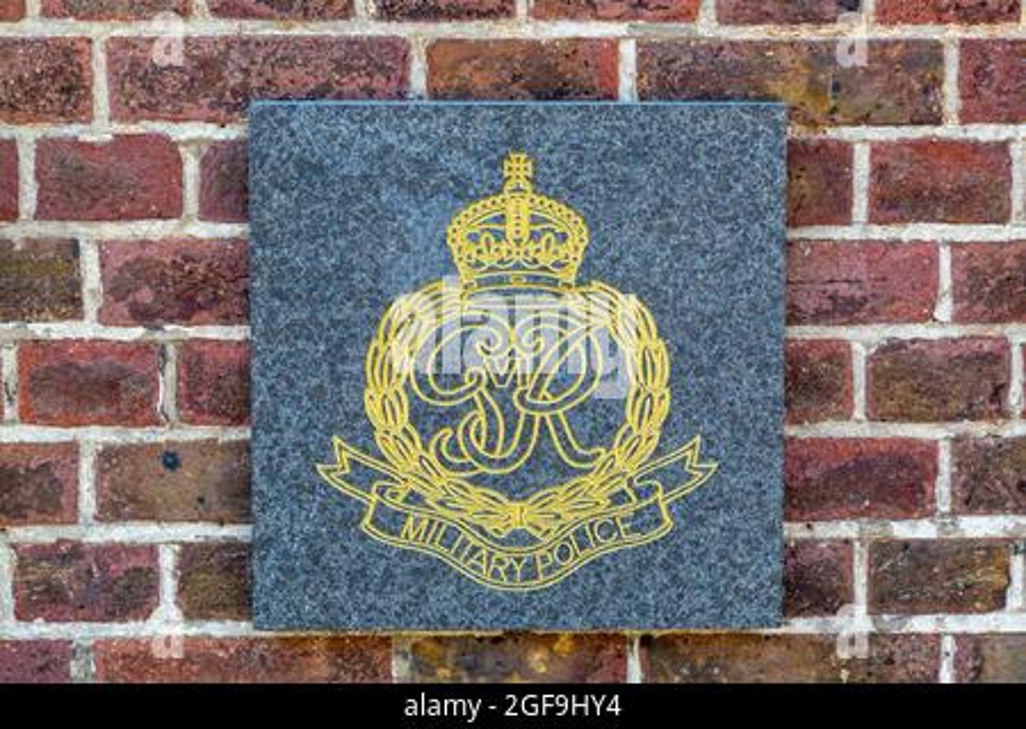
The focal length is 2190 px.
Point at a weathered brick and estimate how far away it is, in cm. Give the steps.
Location: (801, 78)
Edges: (639, 67), (940, 87)
Apparent size = sqrt((940 - 639)^2 + (87 - 67)^2) = 302 px
Real size ≈ 21.9 cm
Depth = focal length * real size / apparent size = 2190 * 21.9 / 302 = 158.8 cm
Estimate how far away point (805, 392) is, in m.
1.608
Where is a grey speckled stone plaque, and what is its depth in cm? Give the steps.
Location: (516, 367)
Edges: (256, 313), (780, 418)
Apparent size = sqrt((780 - 256)^2 + (418 - 313)^2) = 534 px
Real size ≈ 38.7 cm
Depth = focal length * real size / apparent size = 2190 * 38.7 / 534 = 158.7 cm
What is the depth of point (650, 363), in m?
1.585
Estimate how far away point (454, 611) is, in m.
1.601
